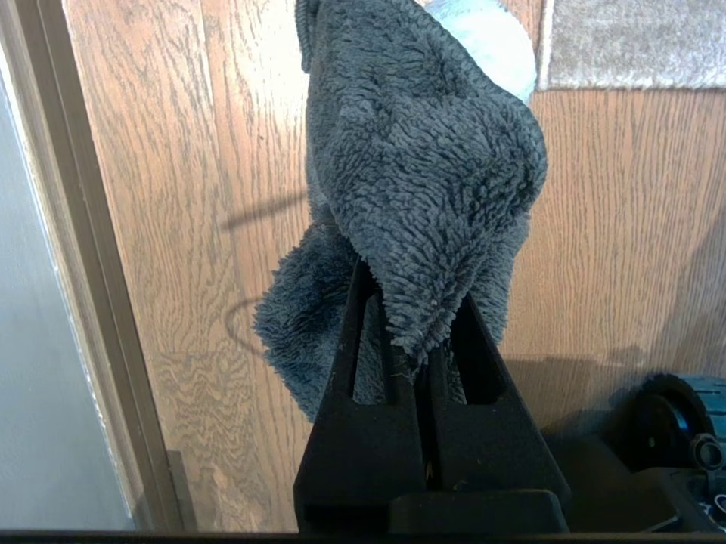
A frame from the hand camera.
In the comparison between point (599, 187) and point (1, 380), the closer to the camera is point (1, 380).
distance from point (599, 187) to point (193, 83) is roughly 38.3 cm
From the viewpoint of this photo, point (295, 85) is 43.6 cm away.
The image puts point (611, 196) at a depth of 47.0 cm.
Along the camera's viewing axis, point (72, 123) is 42.6 cm out.
